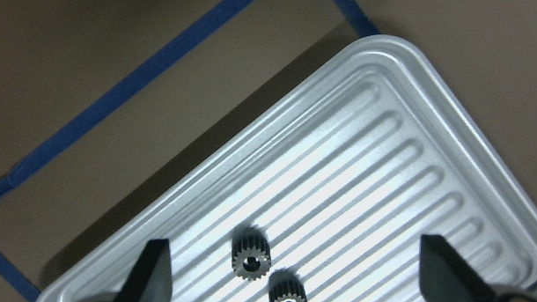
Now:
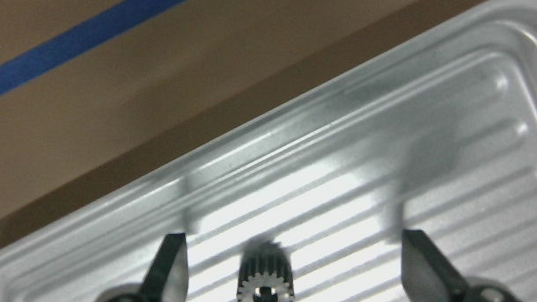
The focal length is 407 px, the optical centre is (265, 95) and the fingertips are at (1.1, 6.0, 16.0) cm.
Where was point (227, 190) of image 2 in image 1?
[212, 198]
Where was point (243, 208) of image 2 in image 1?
[225, 208]
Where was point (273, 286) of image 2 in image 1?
[256, 256]
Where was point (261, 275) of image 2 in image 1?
[245, 250]
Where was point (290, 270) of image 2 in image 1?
[266, 242]
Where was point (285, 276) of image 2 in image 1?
[262, 247]
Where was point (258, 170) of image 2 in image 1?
[229, 181]
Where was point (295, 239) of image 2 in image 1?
[265, 221]
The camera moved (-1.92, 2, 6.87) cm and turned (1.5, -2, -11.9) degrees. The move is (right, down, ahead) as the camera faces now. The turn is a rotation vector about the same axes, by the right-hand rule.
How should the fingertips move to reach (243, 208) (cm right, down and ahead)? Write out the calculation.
In image 1: (225, 208)
Lens distortion: small
With the camera's turn undone = (225, 208) rotated by (-1.5, 2, 11.9) degrees = (215, 210)
Disparity in x = 215 − 243 = -28 px
Pixels from centre = 215 − 265 = -50 px
Depth = (focal length × move right − pixels from centre × move ahead) ÷ disparity = (407 × (-1.92) − (-50) × 6.87) ÷ (-28) = (-781.44 − (-343.5)) ÷ (-28) = -437.94 ÷ (-28) = 15.6 cm
Right of the camera = (x − centre x) × depth ÷ focal length = (243 − 265) × 15.6 ÷ 407 = -0.8 cm
Down from the camera = (y − centre y) × depth ÷ focal length = (208 − 95) × 15.6 ÷ 407 = 4.3 cm
Offset = (right, down, depth) − fingertips = (-0.8, 4.3, 15.6) − (1.1, 6.0, 16.0) = (-1.9, -1.7, -0.4) cm
Would the fingertips close on that exact spot? maybe
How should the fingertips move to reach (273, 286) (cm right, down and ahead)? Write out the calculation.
In image 1: (256, 256)
Lens distortion: small
With the camera's turn undone = (256, 256) rotated by (-1.5, 2, 11.9) degrees = (236, 264)
Disparity in x = 236 − 273 = -37 px
Pixels from centre = 236 − 265 = -29 px
Depth = (focal length × move right − pixels from centre × move ahead) ÷ disparity = (407 × (-1.92) − (-29) × 6.87) ÷ (-37) = (-781.44 − (-199.23)) ÷ (-37) = -582.21 ÷ (-37) = 15.7 cm
Right of the camera = (x − centre x) × depth ÷ focal length = (273 − 265) × 15.7 ÷ 407 = 0.3 cm
Down from the camera = (y − centre y) × depth ÷ focal length = (286 − 95) × 15.7 ÷ 407 = 7.4 cm
Offset = (right, down, depth) − fingertips = (0.3, 7.4, 15.7) − (1.1, 6.0, 16.0) = (-0.8, 1.4, -0.3) cm
Would the fingertips close on that exact spot? maybe
